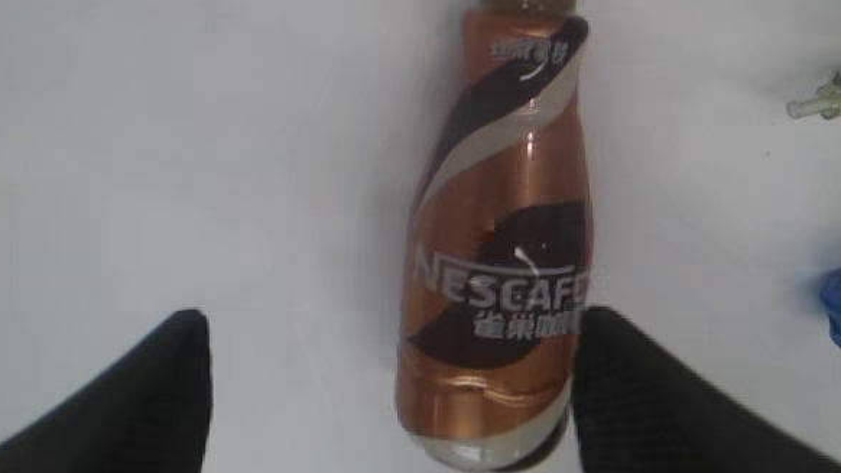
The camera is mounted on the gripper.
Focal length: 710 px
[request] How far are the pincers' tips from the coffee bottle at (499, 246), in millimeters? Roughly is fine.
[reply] 88
